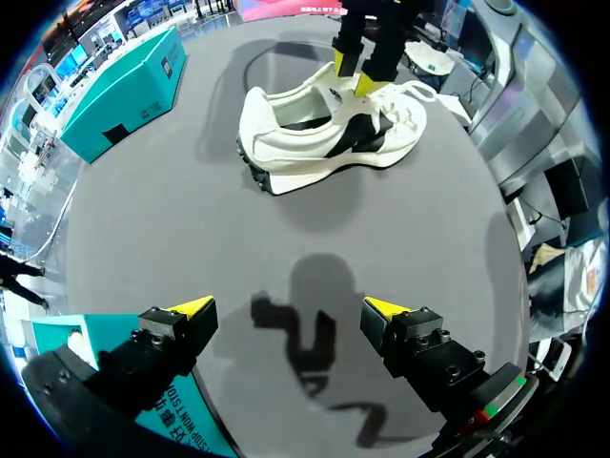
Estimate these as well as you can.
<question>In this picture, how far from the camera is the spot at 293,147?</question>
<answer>Roughly 0.189 meters</answer>
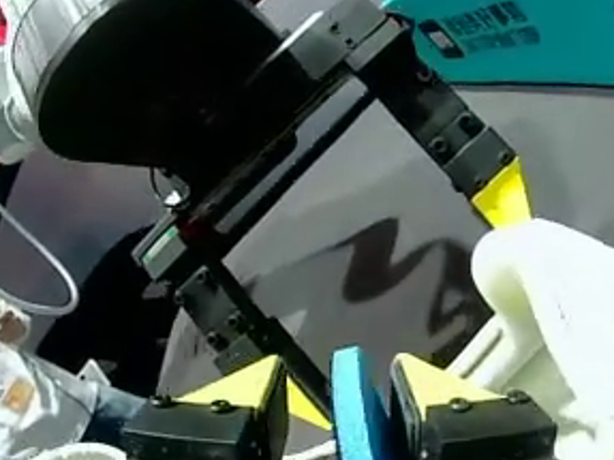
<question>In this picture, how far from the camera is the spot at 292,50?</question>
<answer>Roughly 0.141 meters</answer>
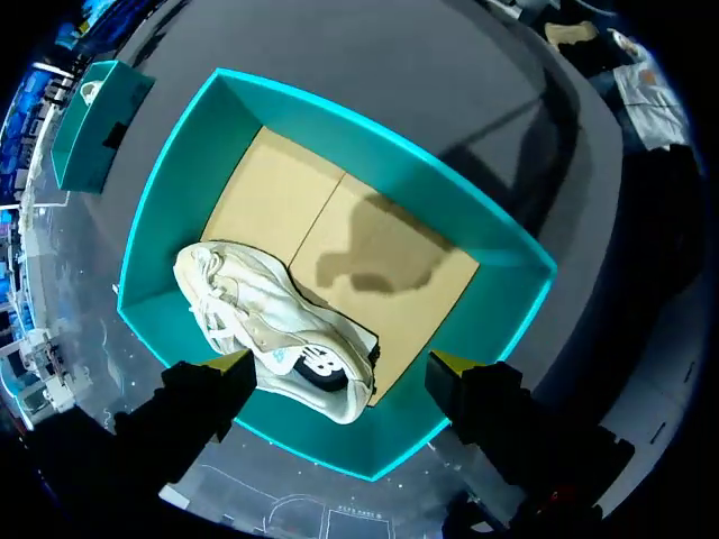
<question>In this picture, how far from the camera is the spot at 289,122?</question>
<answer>Roughly 0.214 meters</answer>
